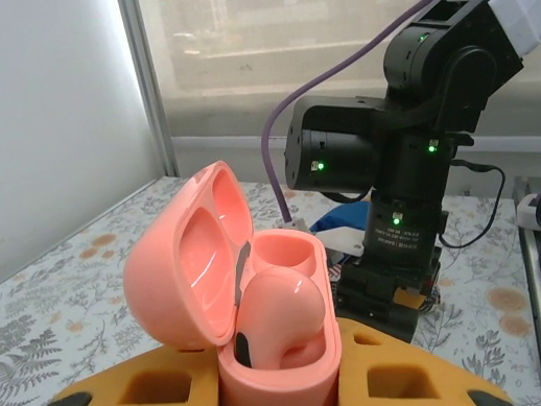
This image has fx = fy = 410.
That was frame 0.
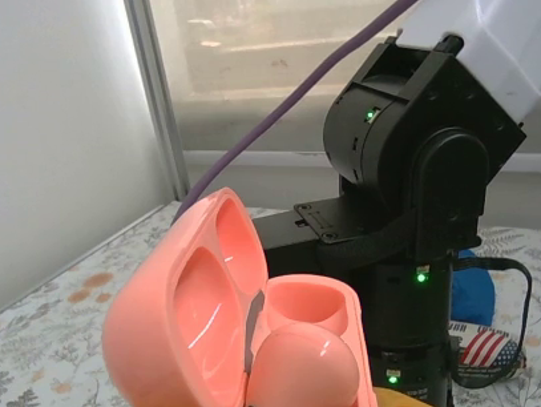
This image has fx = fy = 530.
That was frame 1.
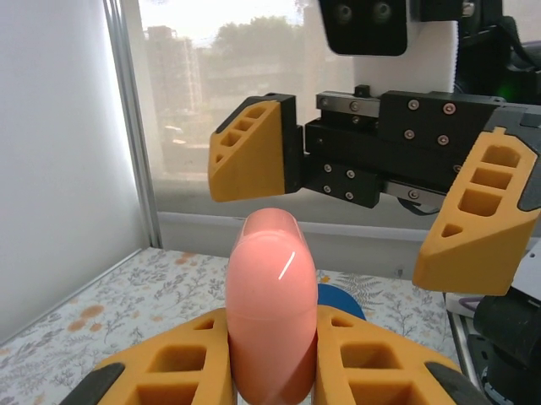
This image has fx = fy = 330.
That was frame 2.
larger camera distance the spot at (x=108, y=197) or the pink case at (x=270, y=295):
The spot at (x=108, y=197).
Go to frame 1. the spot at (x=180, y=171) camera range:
99.5 cm.
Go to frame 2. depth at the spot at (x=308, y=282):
7.4 cm.
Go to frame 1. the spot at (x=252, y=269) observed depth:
10.3 cm.
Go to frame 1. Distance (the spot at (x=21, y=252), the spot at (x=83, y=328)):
22.4 cm.
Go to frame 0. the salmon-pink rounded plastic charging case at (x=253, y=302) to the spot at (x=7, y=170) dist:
75.3 cm.
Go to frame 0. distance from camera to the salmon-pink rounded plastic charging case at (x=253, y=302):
7.2 cm.
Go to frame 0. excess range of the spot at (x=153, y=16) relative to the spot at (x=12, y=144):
18.9 cm.
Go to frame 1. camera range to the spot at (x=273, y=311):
10.2 cm.
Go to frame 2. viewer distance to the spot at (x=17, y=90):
60.1 cm.
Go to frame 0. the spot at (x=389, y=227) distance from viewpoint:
31.3 cm.
